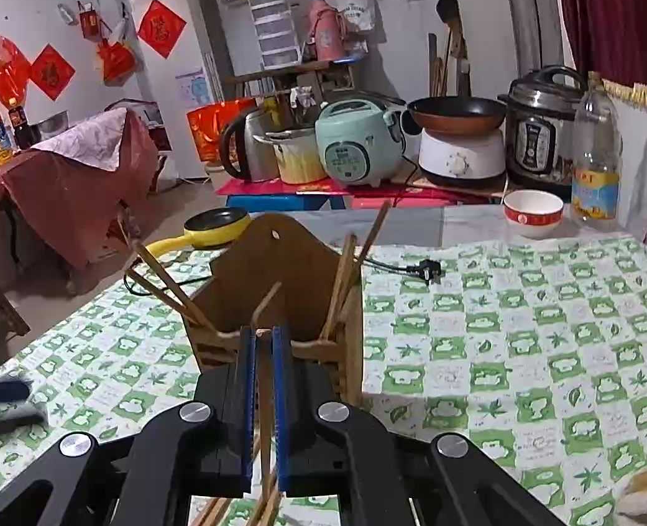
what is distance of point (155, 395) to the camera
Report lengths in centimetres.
Around 39.4 centimetres.
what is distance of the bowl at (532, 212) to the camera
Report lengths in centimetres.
Around 61.8 centimetres.
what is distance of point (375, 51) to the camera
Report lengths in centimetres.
Around 214.2 centimetres.
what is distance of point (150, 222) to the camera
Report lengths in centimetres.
Around 224.1 centimetres.
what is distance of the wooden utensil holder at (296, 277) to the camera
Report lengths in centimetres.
Around 33.3 centimetres.
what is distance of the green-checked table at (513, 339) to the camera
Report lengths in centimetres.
Around 40.7 centimetres.
